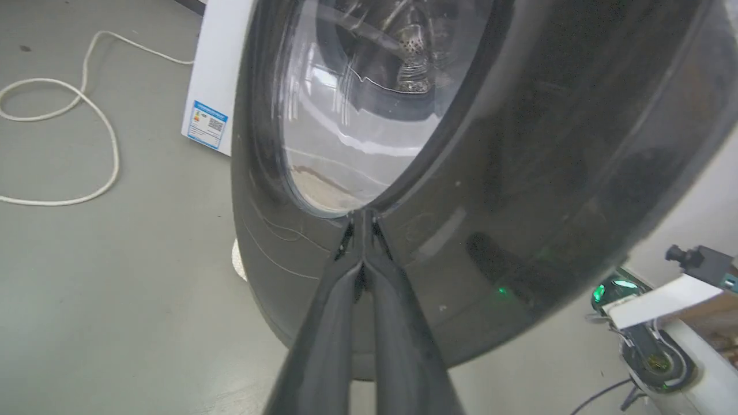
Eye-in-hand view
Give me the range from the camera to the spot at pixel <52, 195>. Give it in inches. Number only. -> 17.7
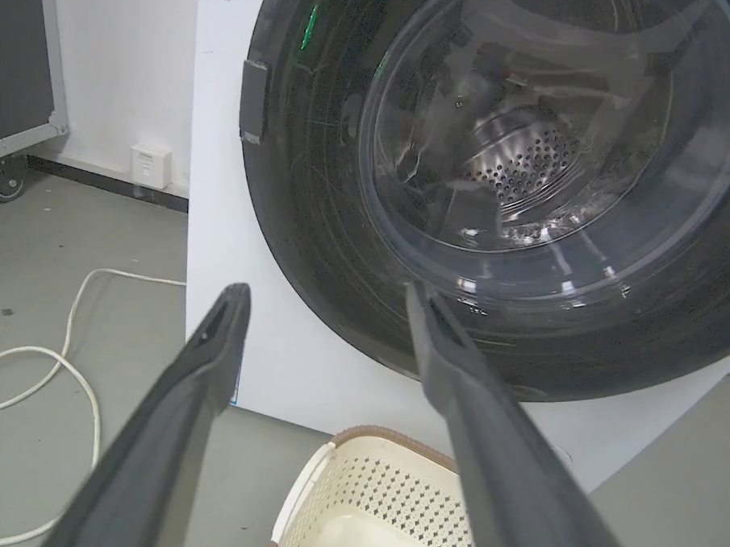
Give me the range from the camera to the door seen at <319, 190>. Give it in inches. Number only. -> 14.2
